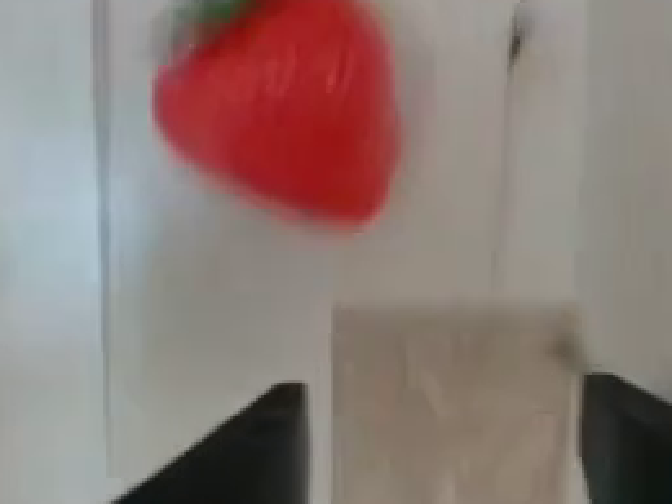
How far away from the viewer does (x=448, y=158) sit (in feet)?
0.511

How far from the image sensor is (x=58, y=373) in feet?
0.536

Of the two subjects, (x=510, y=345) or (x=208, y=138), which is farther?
(x=510, y=345)

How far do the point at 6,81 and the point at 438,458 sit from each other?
4.27 inches

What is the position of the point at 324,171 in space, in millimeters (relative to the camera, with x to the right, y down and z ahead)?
(-2, -13, 134)

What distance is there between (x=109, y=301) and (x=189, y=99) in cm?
5.0

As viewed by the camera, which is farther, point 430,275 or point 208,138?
point 430,275

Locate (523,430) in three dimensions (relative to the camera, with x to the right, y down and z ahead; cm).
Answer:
(3.7, 3.5, 16.1)

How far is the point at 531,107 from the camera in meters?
0.154

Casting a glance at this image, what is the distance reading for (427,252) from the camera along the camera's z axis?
0.158 m

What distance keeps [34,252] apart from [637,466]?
0.388ft

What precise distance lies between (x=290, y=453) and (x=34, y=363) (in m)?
0.090

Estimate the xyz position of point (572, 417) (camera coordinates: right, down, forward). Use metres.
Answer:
(0.046, 0.032, 0.161)

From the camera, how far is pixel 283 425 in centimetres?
8.9

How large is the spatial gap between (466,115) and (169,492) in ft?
0.333

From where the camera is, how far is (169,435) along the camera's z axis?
0.164 meters

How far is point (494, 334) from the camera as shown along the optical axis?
0.159m

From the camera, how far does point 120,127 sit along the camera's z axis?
157mm

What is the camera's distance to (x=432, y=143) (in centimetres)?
15.6

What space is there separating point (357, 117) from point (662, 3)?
0.063 m

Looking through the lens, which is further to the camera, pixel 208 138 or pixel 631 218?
pixel 631 218
